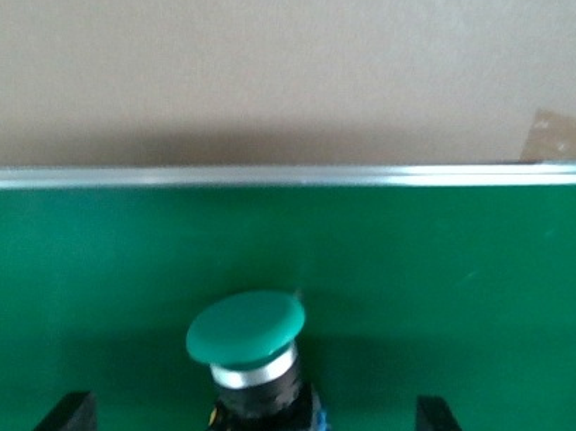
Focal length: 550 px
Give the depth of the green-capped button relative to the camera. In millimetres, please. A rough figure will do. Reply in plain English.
Depth: 182 mm.

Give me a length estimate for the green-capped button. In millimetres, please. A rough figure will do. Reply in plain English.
I'd say 41 mm.

